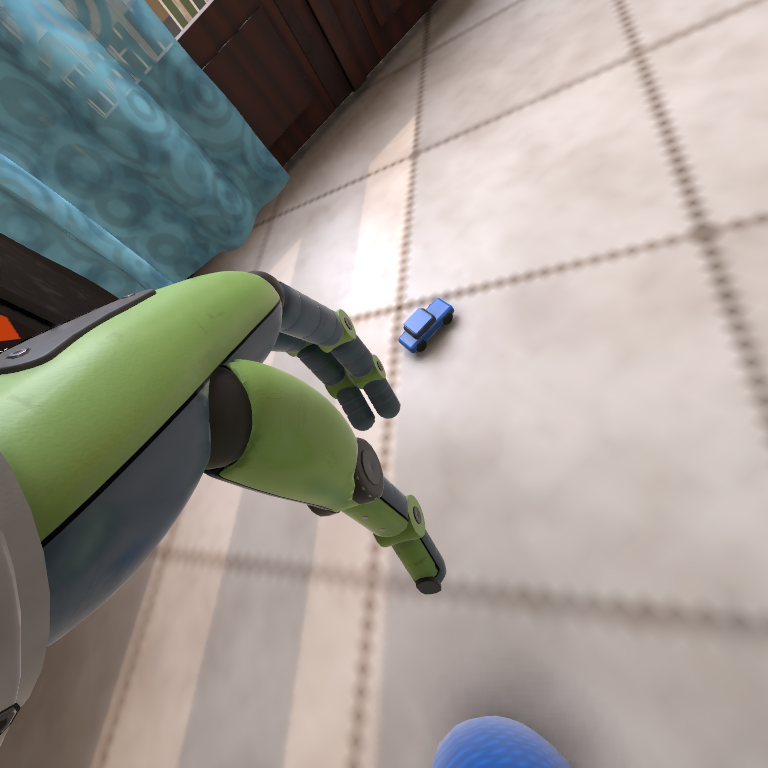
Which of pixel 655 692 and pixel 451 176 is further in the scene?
pixel 451 176

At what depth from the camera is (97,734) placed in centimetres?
45.6

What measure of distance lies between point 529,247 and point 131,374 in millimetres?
484

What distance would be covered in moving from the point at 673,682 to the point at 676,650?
19mm

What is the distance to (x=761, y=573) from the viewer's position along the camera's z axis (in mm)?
254

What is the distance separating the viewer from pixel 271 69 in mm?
765

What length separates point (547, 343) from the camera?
39.7cm

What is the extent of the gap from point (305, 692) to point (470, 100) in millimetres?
866

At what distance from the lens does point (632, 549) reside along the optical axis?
29.2 cm

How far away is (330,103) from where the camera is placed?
2.828 feet

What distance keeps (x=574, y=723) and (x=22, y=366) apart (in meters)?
0.370

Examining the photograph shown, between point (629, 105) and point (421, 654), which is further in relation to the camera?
point (629, 105)

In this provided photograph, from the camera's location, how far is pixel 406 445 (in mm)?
424

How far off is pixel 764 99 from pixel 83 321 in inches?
24.81

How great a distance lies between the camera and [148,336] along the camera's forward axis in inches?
2.72

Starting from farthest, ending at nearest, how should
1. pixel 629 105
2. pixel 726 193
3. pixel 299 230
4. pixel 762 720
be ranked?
pixel 299 230 > pixel 629 105 > pixel 726 193 > pixel 762 720

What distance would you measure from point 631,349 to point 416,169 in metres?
0.474

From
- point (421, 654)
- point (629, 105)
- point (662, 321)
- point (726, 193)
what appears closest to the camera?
point (421, 654)

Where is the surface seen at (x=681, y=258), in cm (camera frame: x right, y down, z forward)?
(28.9, -12.2, 36.8)

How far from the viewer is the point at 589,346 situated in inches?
14.74

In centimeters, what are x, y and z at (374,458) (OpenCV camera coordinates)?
(-0.3, 2.5, 12.8)

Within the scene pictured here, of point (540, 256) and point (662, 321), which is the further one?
point (540, 256)

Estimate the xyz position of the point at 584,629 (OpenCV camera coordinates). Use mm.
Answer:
(151, 184, 285)
